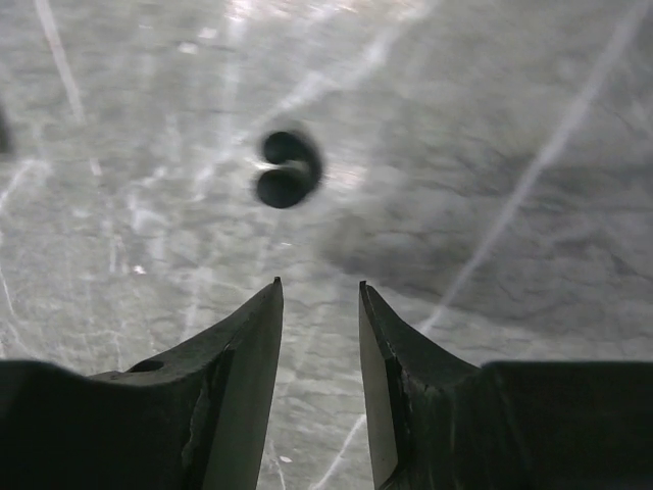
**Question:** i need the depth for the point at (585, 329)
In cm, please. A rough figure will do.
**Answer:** 13 centimeters.

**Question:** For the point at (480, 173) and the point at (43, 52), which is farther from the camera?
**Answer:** The point at (43, 52).

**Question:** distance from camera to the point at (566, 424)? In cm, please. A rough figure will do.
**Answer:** 3 centimeters.

